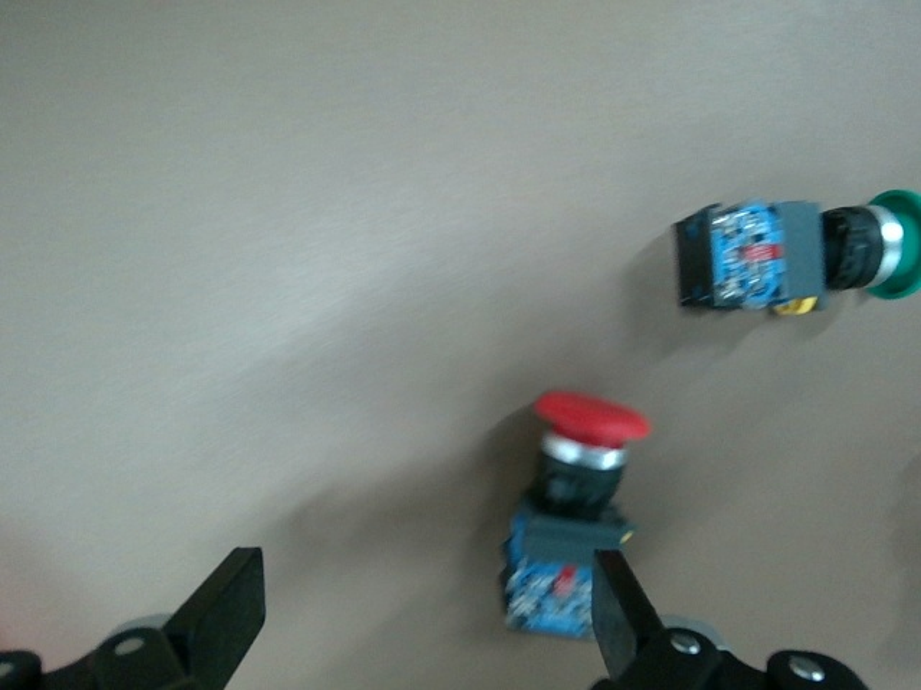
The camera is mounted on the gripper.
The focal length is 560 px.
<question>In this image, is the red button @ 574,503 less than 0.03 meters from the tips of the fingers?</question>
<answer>No</answer>
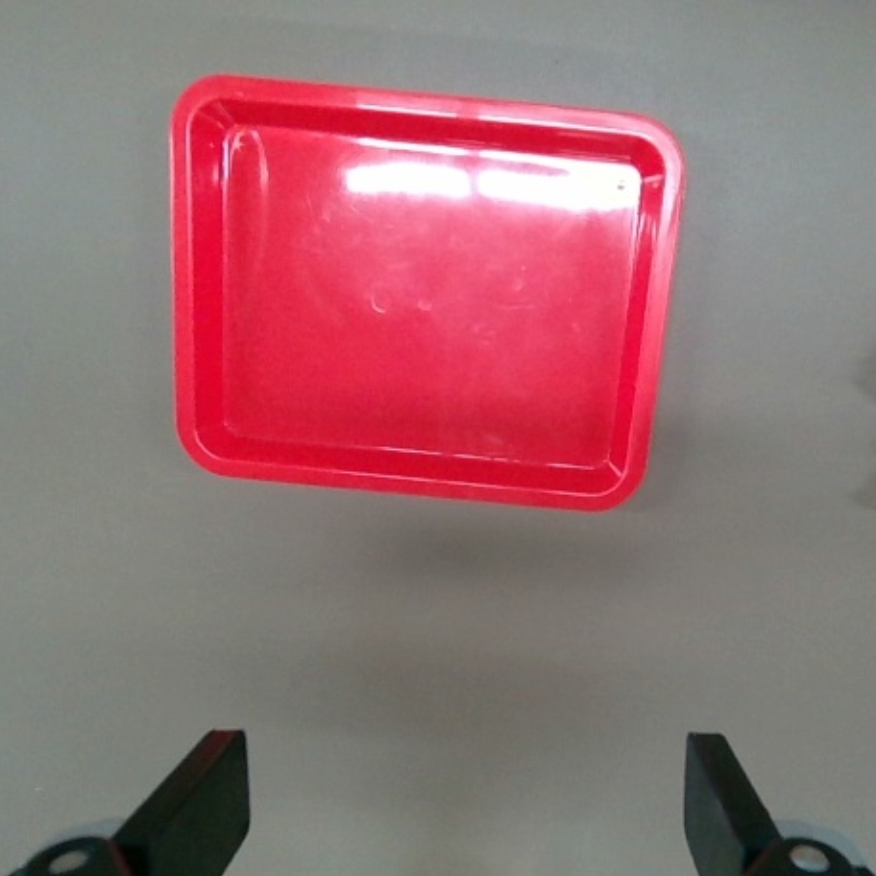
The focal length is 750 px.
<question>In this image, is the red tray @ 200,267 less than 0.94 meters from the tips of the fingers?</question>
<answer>Yes</answer>
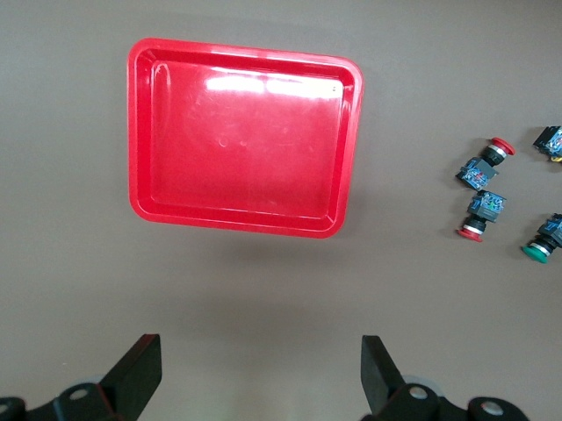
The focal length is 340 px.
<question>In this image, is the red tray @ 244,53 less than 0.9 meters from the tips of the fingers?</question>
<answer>Yes</answer>
